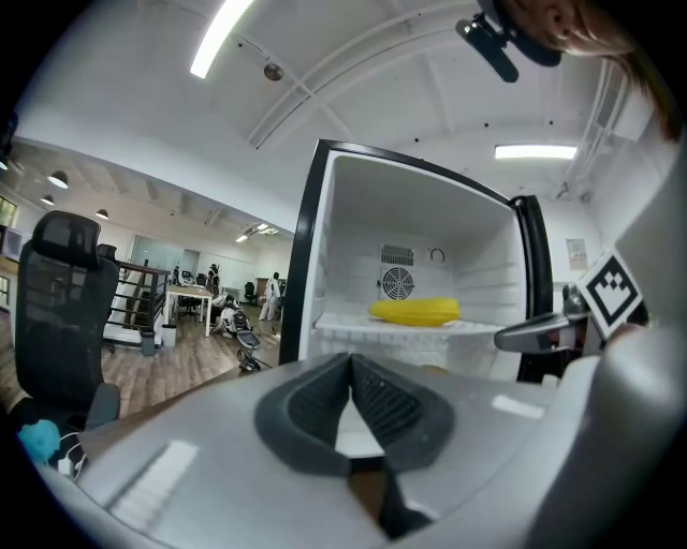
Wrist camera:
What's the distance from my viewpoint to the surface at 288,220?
around 3.234 m
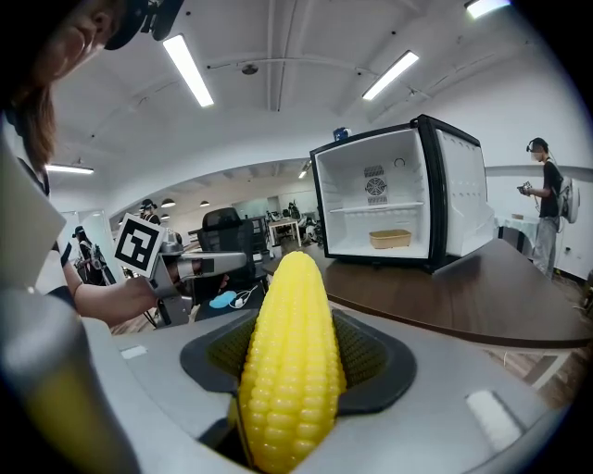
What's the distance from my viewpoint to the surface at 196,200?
around 4.041 m
